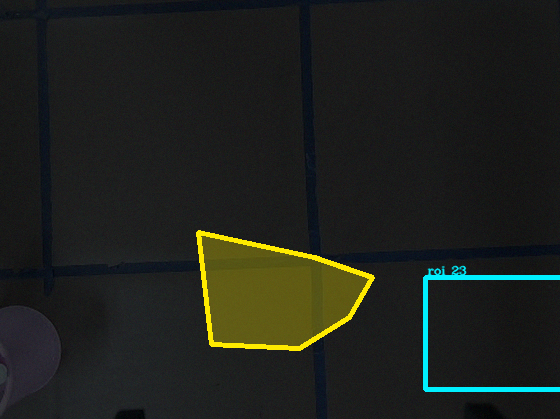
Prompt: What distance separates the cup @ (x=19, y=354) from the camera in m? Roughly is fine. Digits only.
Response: 0.39

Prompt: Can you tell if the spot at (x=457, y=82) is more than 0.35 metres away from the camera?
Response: yes

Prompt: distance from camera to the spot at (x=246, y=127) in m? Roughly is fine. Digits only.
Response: 0.48

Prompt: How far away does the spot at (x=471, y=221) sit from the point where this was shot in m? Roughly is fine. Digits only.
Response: 0.48

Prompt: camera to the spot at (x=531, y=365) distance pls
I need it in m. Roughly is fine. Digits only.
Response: 0.47

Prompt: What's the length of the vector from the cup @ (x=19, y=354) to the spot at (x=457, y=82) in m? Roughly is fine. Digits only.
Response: 0.44

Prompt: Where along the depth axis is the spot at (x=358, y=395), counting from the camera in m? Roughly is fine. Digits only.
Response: 0.47

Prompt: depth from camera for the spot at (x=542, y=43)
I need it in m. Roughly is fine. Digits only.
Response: 0.49

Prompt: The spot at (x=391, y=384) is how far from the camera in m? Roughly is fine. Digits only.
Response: 0.47

